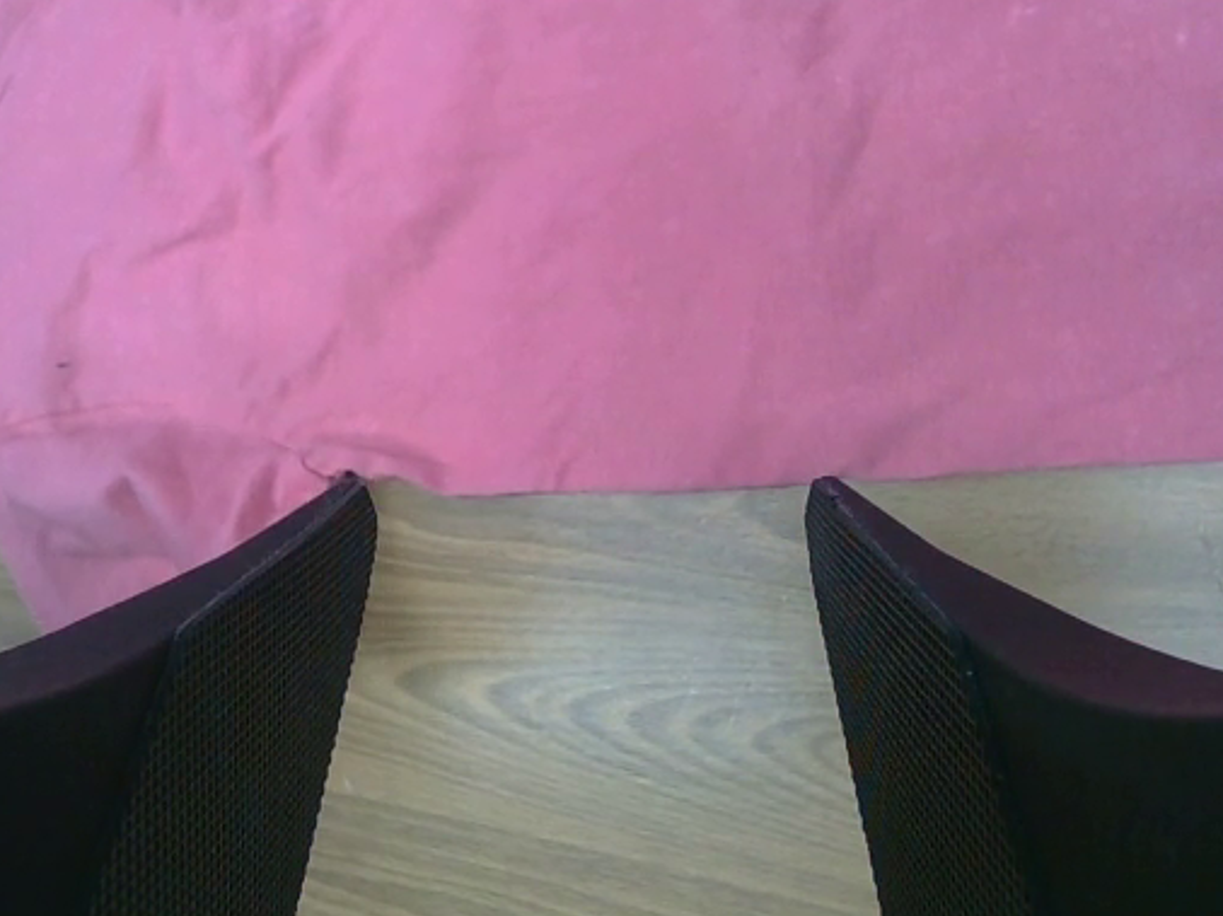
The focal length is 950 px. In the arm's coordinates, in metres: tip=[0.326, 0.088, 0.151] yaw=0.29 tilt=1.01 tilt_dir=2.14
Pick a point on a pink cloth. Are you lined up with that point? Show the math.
Pink cloth: at (576, 138)
Where the gripper would land if lowered vertically: (796, 477)
Gap right in the image ≈ -0.067 m
Gap up in the image ≈ 0.109 m
Image right, in the arm's axes = (cos(yaw), sin(yaw)) = (cos(0.29), sin(0.29)) = (0.958, 0.286)
Image up, in the arm's axes = (-sin(yaw), cos(yaw)) = (-0.286, 0.958)
Move = gap right × image right + gap up × image up = -0.067 × (0.958, 0.286) + 0.109 × (-0.286, 0.958) = (-0.095, 0.085) m
New position = tip + move = (0.326, 0.088) + (-0.095, 0.085) = (0.231, 0.173) m
Distance to move = √((-0.095)² + 0.085²) = 0.127 m
Lined up (within 0.02 m)? 0.127 ≥ 0.02, so no
